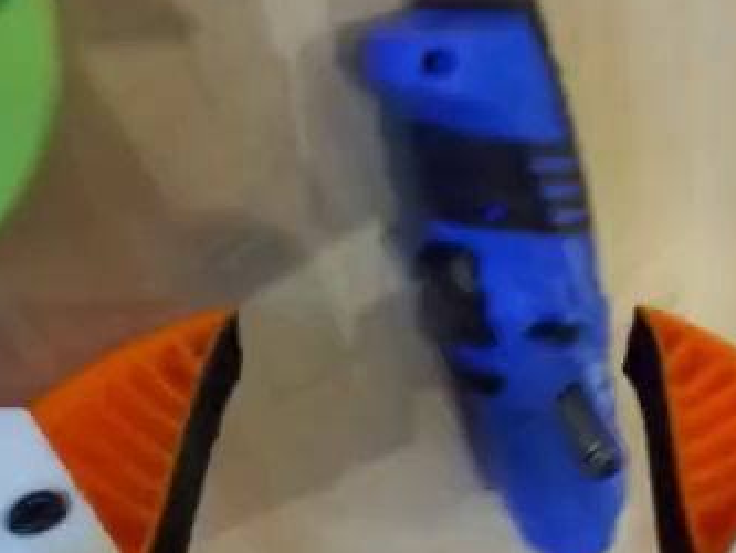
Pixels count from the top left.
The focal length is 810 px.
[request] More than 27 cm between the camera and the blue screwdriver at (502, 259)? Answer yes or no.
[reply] No
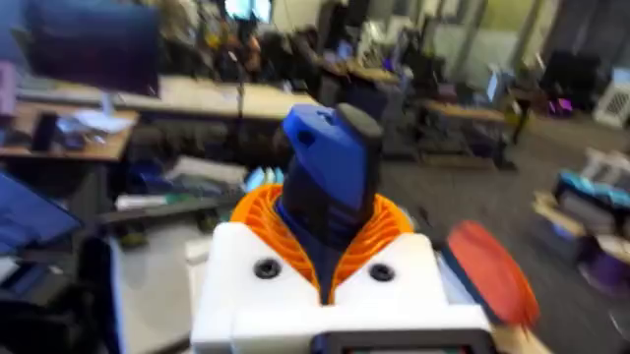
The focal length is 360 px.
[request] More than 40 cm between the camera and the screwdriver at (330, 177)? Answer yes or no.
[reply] No
